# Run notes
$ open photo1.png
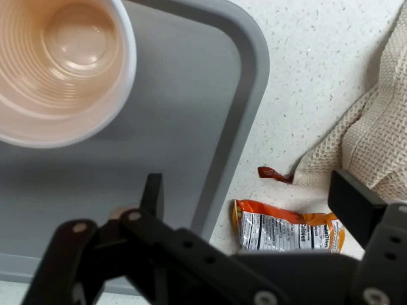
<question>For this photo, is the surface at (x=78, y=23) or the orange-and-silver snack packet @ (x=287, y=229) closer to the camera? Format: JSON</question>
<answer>{"answer": "surface at (x=78, y=23)"}</answer>
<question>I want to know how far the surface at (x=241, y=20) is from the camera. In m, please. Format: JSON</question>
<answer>{"answer_m": 0.254}</answer>
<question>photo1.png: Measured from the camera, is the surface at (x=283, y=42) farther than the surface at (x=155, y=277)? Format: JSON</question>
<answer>{"answer": true}</answer>
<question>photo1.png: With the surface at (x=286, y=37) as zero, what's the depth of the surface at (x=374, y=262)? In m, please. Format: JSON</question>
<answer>{"answer_m": -0.185}</answer>
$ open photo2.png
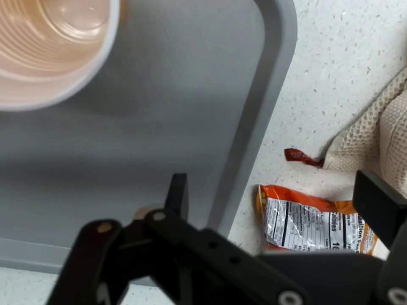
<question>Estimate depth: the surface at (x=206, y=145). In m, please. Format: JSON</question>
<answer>{"answer_m": 0.269}</answer>
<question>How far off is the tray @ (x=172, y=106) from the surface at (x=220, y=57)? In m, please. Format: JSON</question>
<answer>{"answer_m": 0.055}</answer>
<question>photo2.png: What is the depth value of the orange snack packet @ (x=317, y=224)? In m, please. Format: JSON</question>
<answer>{"answer_m": 0.263}</answer>
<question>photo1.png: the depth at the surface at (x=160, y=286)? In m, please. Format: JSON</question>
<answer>{"answer_m": 0.099}</answer>
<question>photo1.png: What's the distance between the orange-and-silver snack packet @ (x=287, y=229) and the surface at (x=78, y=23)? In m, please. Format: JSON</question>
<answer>{"answer_m": 0.255}</answer>
